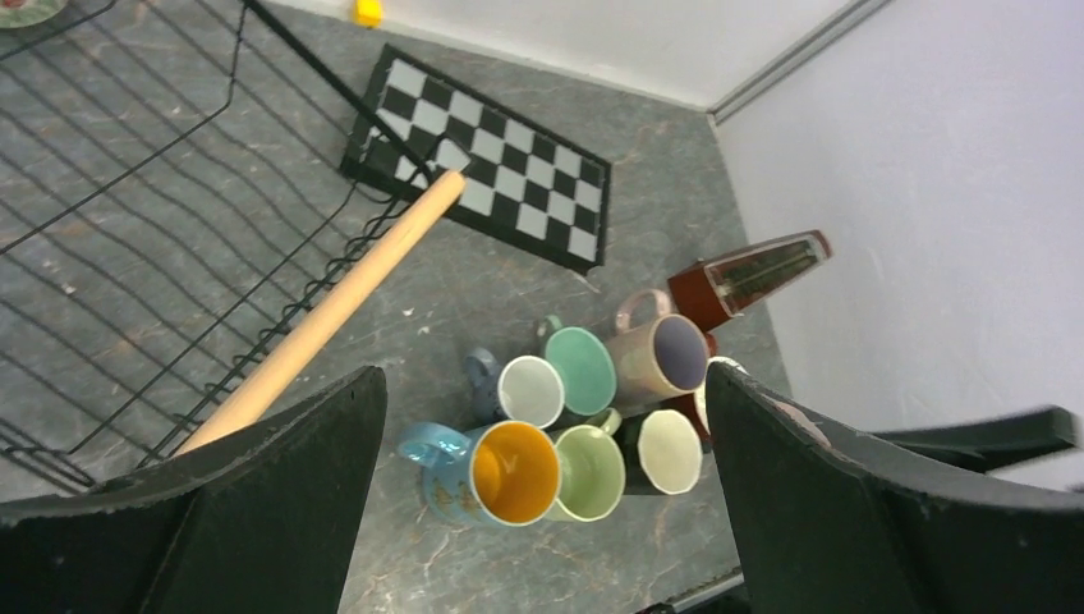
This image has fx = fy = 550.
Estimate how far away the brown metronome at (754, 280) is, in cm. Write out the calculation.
True span ~ 7.1 cm
Endpoints: (737, 249), (764, 297)
Apparent span = sqrt((764 - 737)**2 + (297 - 249)**2) = 55 px
Distance = focal length * true span / apparent span = 550 * 7.1 / 55 = 71.0 cm
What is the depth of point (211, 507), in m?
0.07
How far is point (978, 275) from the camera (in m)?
0.70
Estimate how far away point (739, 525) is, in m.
0.12
